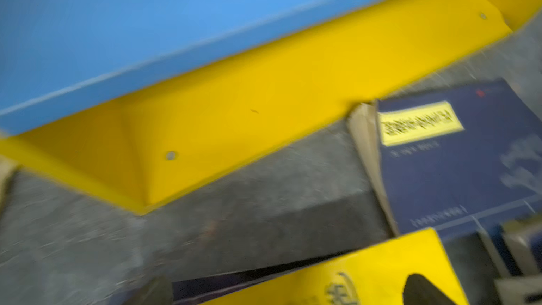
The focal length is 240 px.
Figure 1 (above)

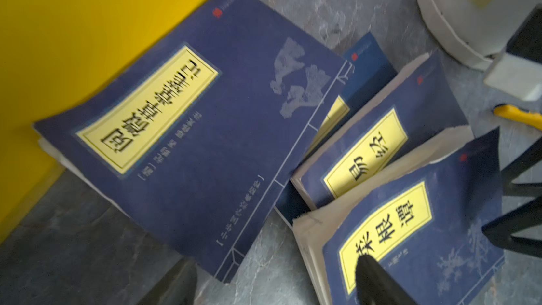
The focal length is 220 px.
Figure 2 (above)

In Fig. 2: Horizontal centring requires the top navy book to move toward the right.
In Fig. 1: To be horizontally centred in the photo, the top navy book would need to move left.
